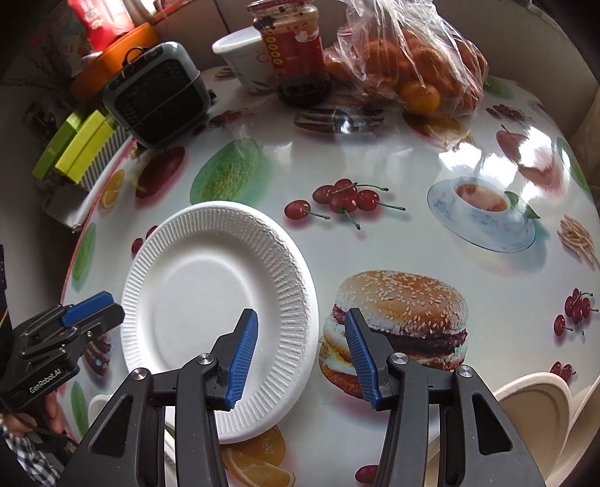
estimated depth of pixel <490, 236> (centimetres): 12.8
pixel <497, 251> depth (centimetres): 12.4
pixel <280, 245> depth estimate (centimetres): 14.0
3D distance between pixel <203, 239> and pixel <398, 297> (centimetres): 14.2
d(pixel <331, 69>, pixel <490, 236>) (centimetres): 23.3
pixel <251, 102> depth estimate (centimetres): 24.7
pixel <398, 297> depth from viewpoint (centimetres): 13.2
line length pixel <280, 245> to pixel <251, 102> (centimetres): 22.4
